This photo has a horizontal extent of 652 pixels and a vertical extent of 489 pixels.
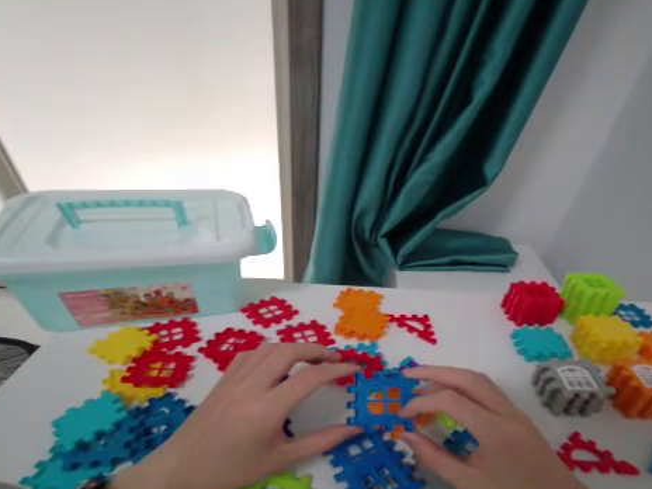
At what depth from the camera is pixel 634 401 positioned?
36.1 centimetres

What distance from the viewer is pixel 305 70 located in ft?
3.056

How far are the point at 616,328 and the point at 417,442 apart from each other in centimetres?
28.5

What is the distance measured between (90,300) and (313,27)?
78.0cm

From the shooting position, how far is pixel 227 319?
1.621 feet

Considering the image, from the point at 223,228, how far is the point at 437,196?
2.196 feet

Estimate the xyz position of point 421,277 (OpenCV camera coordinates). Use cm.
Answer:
(22.6, 10.6, 101.2)

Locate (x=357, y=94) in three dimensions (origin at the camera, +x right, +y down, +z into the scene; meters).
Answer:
(0.060, -0.357, 0.812)

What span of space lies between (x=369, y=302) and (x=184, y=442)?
0.950ft

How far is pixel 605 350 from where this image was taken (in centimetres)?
42.2

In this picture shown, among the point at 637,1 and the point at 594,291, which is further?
the point at 637,1

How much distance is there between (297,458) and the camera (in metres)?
0.288

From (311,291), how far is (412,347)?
155 millimetres

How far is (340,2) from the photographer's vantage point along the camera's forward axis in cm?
85.1

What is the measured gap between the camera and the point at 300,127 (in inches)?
40.26

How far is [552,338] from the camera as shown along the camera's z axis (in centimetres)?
46.3

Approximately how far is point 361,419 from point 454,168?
2.468 ft

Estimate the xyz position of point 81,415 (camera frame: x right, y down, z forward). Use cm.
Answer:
(-19.5, 18.3, 36.3)

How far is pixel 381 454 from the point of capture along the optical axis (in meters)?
0.330

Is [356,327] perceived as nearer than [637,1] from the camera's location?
Yes
